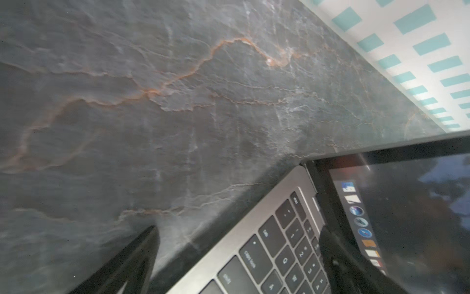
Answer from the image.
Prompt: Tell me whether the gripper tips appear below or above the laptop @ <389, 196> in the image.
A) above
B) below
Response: B)

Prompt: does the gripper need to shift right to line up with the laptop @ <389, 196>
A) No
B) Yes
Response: B)

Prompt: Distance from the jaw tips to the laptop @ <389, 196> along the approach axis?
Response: 0.026 m

